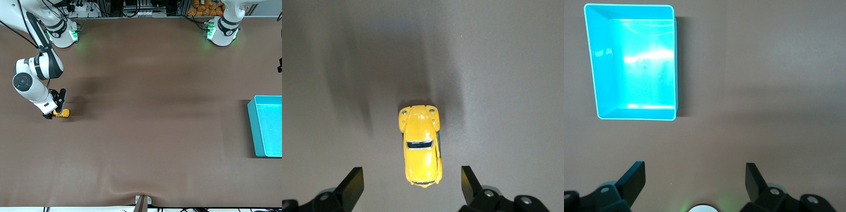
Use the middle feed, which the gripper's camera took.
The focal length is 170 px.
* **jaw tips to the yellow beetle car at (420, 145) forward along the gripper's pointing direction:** 1.1 cm
